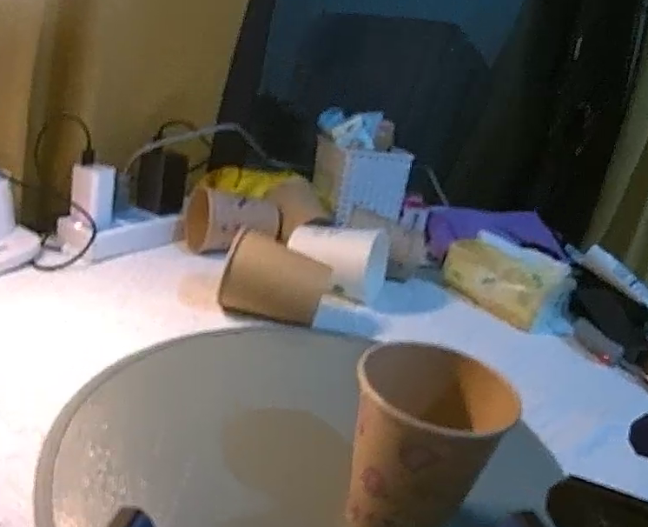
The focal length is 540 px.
The camera sees the brown paper cup located at (426,450) at a depth of 7.6 inches.
Relative to the camera, the surface at (466,9) sits at a depth of 36.6 inches.
Checking the round grey mat located at (188,515) against the surface at (275,327), the one with less depth is the round grey mat located at (188,515).
In this image, the depth of the surface at (459,390) is roughly 9.8 inches.
The surface at (89,147) appears at a camera distance of 19.4 inches.
Measured from the camera, the surface at (402,131) is 37.2 inches away.
The actual distance between the round grey mat located at (188,515) and the brown paper cup located at (426,450) is close to 4.7 inches.
Looking through the camera, the surface at (182,481) is about 9.6 inches away.
